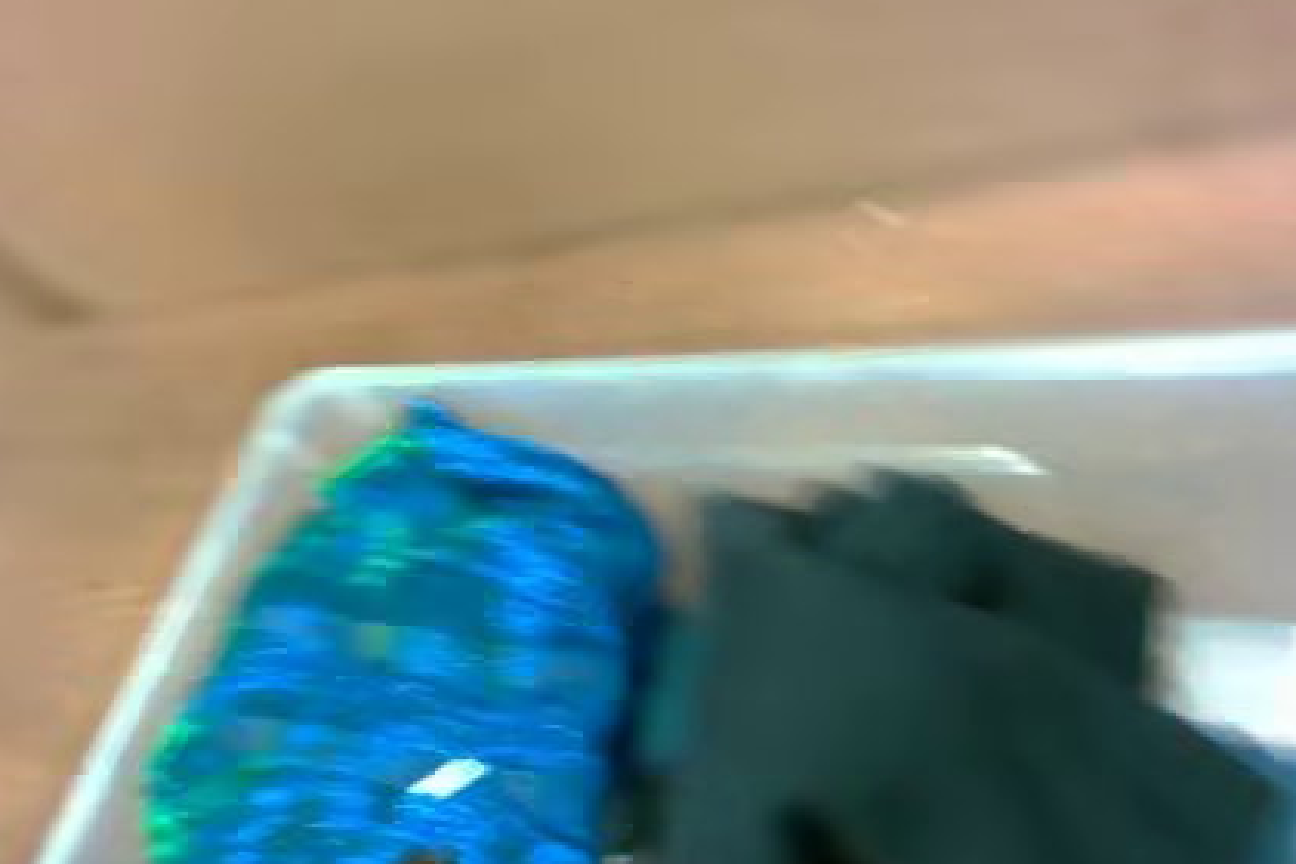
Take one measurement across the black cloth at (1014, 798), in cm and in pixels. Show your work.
True span ~ 12.7 cm
Endpoints: (686, 758), (1265, 830)
Span in pixels = sqrt((1265 - 686)**2 + (830 - 758)**2) = 583 px
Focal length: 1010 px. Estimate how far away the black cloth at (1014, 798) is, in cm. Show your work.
Distance from the camera = focal length * true span / span in pixels = 1010 * 12.7 / 583 = 22.0 cm
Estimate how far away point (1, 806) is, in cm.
60.9
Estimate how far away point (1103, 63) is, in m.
0.39
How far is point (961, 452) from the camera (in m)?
0.29
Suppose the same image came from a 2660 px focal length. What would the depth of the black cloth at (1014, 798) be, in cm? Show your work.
Distance from the camera = focal length * true span / span in pixels = 2660 * 12.7 / 583 = 57.9 cm
